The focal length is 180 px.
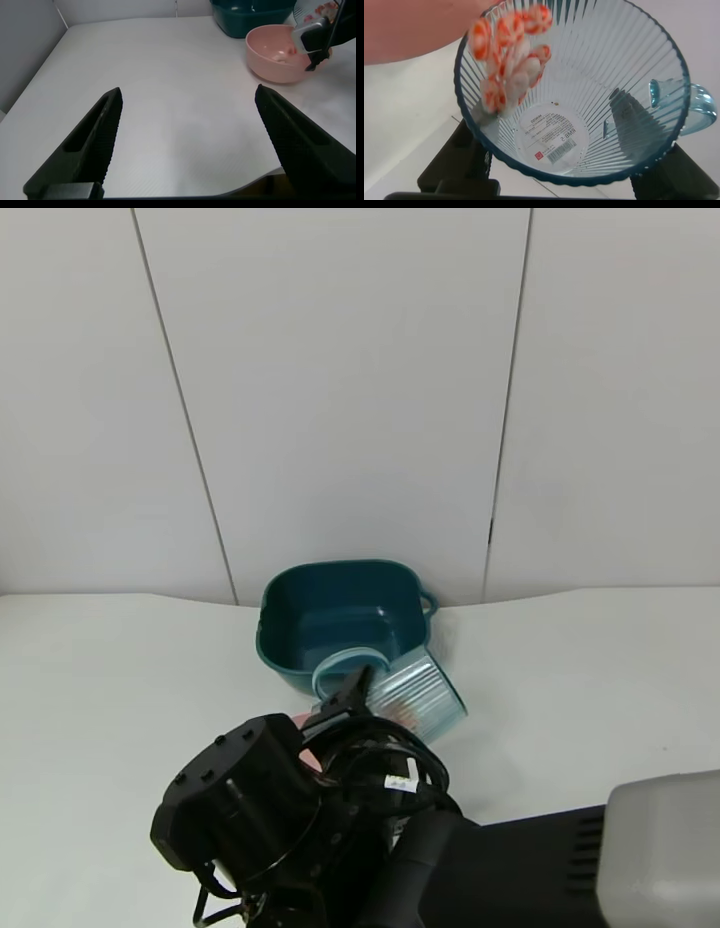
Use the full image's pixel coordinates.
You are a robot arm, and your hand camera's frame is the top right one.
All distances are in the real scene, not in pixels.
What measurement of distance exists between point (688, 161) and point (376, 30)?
0.448 feet

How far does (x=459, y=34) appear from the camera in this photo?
103mm

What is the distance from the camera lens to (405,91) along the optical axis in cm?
26.0

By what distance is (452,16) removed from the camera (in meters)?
0.103

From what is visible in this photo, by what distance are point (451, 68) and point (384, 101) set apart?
0.445 feet

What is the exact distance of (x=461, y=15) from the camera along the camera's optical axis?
10.6 cm

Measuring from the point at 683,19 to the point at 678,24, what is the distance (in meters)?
0.014

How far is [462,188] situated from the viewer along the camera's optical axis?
0.061 m

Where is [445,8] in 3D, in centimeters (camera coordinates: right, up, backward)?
(-5.4, 5.3, -10.2)

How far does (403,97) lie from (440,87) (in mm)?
107

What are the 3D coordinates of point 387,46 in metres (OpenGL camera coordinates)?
(-0.062, 0.022, -0.072)

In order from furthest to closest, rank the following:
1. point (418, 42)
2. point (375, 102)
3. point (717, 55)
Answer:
point (717, 55)
point (375, 102)
point (418, 42)

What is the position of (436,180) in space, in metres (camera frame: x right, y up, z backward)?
(-0.037, -0.028, -0.064)

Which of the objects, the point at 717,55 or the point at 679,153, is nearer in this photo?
the point at 679,153

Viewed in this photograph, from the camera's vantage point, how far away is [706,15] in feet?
1.299

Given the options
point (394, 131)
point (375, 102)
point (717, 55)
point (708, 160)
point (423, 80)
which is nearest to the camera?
point (375, 102)

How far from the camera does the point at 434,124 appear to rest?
560mm

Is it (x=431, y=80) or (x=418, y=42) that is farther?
(x=431, y=80)

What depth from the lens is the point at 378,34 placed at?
71 mm

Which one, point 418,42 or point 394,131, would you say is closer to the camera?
point 418,42

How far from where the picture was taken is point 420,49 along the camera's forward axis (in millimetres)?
85

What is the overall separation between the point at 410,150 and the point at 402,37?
0.578 meters
